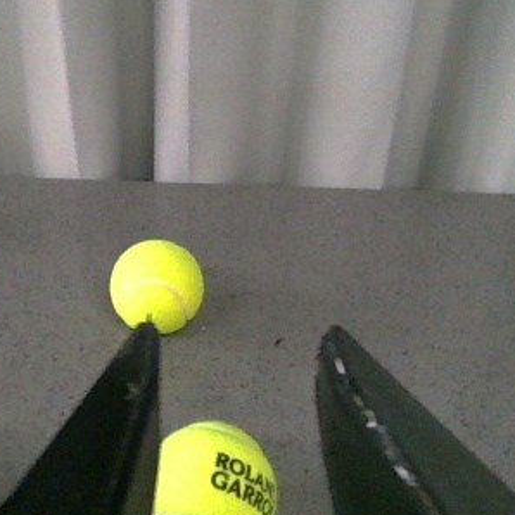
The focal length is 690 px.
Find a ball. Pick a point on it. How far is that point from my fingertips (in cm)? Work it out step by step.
Where the fingertips would meet: pixel (222, 342), depth ~ 10.0 cm
Ball: pixel (158, 287), depth ~ 47.2 cm
Ahead = object depth - fingertip depth = 47.2 - 10.0 = 37.2 cm
Right of the fingertips ~ -1.5 cm
Down from the fingertips ~ 4.6 cm
Distance = sqrt(ahead**2 + right**2 + down**2) = sqrt(37.2**2 + (-1.5)**2 + 4.6**2) = 37.5 cm
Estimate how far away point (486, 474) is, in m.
0.069
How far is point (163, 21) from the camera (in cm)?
61.8
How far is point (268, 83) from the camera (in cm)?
67.8
